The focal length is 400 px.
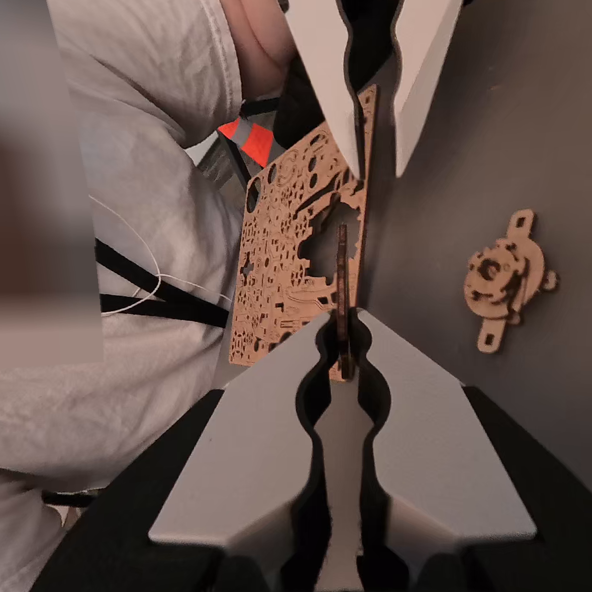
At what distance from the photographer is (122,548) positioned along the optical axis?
0.062m

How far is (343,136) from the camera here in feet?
0.568

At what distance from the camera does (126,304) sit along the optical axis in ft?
1.176

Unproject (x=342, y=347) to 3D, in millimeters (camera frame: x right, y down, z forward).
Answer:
(16, 17, 127)

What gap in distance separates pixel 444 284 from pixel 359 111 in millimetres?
80

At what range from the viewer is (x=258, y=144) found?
192.5cm

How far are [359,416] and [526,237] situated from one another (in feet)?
0.365

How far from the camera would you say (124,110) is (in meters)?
0.375

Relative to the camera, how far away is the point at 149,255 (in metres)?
0.376

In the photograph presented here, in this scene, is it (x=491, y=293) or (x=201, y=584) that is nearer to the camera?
(x=201, y=584)

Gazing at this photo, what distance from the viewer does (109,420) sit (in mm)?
345

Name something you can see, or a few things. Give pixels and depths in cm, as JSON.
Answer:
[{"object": "sheet", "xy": [283, 256], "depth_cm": 29.9}]

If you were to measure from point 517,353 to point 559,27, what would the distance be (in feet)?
0.478

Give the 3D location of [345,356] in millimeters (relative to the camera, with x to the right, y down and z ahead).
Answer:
(18, 21, 132)

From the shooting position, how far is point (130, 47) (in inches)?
14.90

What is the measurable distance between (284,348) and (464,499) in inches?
2.42
